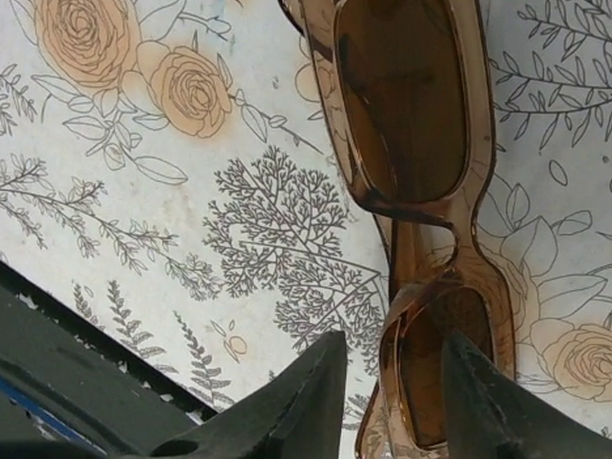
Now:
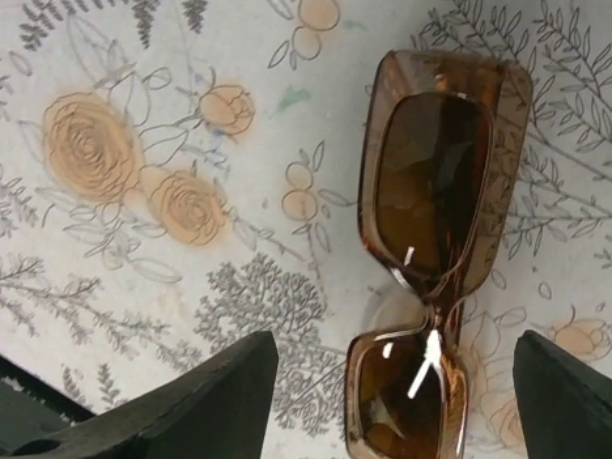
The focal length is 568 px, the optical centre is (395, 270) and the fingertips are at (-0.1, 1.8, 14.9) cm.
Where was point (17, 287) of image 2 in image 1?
[22, 192]
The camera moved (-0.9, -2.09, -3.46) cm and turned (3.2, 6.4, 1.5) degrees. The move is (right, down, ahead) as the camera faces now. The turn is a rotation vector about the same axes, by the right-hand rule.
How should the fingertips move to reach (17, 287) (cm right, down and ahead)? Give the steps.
Match in image 1: (22, 192)
Lens distortion: small
Corrected for the turn = (22, 192) rotated by (-3.2, -6.4, -1.5) degrees = (-75, 230)
Parallax in x = -75 - 17 = -92 px
Pixels from centre = -75 - 395 = -470 px
Depth = (focal length * move right - pixels from centre * move ahead) / parallax = (568 * (-0.9) - (-470) * (-3.46)) / (-92) = (-511.2 - 1626.2) / (-92) = -2137.4 / (-92) = 23.2 cm
Right of the camera: about -15.6 cm
Down from the camera: about 0.7 cm
Offset = (right, down, depth) - fingertips = (-15.6, 0.7, 23.2) - (-0.1, 1.8, 14.9) = (-15.5, -1.1, 8.3) cm
Would the fingertips close on that exact spot? no
